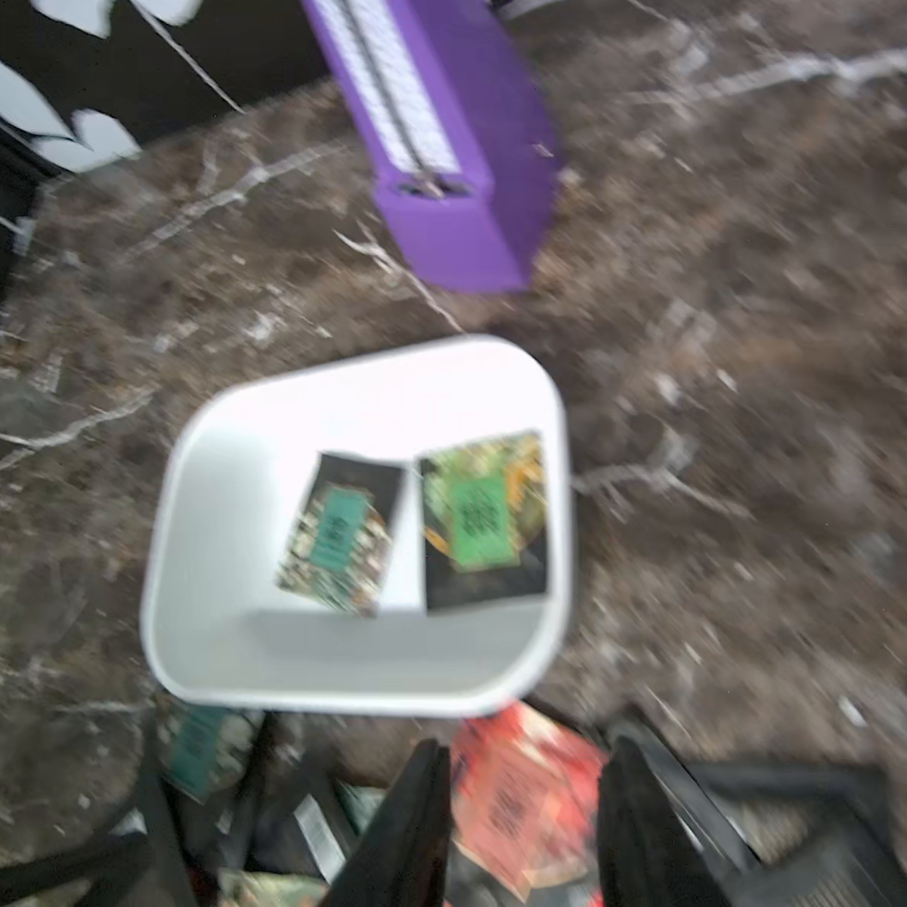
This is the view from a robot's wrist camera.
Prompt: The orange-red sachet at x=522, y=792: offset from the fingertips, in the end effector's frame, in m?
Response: Shift 0.002 m right, 0.150 m down and 0.090 m forward.

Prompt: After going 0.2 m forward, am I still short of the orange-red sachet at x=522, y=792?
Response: No

